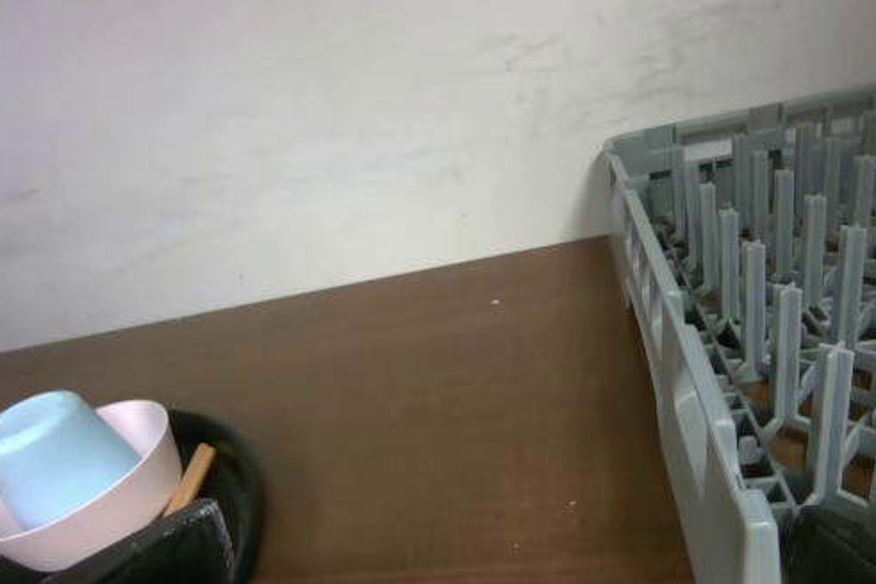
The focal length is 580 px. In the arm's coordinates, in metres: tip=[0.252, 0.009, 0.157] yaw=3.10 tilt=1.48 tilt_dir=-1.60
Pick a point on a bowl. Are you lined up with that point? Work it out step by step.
Bowl: at (54, 545)
Where the gripper would land if lowered vertically: below the picture
Error right in the picture ≈ -0.280 m
Error up in the picture ≈ 0.146 m
Picture right, in the arm's axes = (cos(yaw), sin(yaw)) = (cos(3.10), sin(3.10)) = (-0.999, 0.042)
Picture up, in the arm's axes = (-sin(yaw), cos(yaw)) = (-0.042, -0.999)
Move = error right × picture right + error up × picture up = -0.280 × (-0.999, 0.042) + 0.146 × (-0.042, -0.999) = (0.274, -0.158) m
Target = tip + move = (0.252, 0.009) + (0.274, -0.158) = (0.526, -0.149) m
Distance to move = √(0.274² + (-0.158)²) = 0.316 m
Lined up (within 0.02 m)? 0.316 ≥ 0.02, so no
